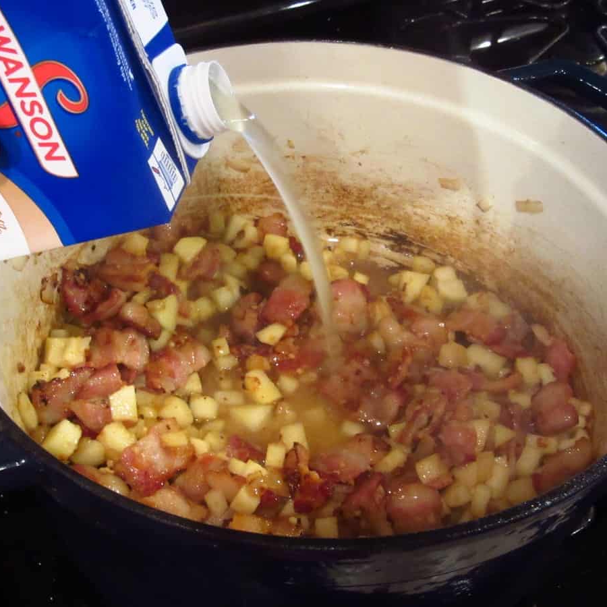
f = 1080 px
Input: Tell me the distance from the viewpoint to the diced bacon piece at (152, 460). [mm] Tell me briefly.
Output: Around 373 millimeters.
